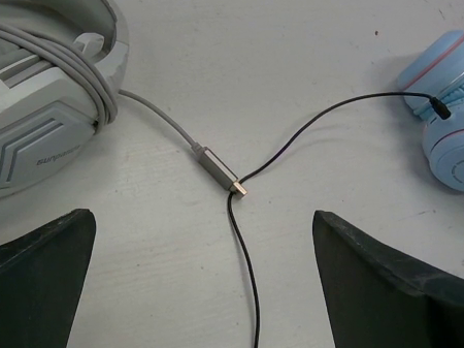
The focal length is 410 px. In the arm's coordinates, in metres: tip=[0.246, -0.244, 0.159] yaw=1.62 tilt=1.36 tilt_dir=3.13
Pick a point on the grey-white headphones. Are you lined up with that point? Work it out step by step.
Grey-white headphones: at (7, 129)
Where the gripper would land, going straight down: (152, 291)
Offset right in the image ≈ -0.088 m
Offset up in the image ≈ 0.058 m
Image right, in the arm's axes = (cos(yaw), sin(yaw)) = (cos(1.62), sin(1.62)) = (-0.049, 0.999)
Image up, in the arm's axes = (-sin(yaw), cos(yaw)) = (-0.999, -0.049)
Move = offset right × image right + offset up × image up = -0.088 × (-0.049, 0.999) + 0.058 × (-0.999, -0.049) = (-0.054, -0.091) m
Goal = tip + move = (0.246, -0.244) + (-0.054, -0.091) = (0.192, -0.335) m
Length of the move = √((-0.054)² + (-0.091)²) = 0.106 m
Lined up (within 0.02 m)? 0.106 ≥ 0.02, so no
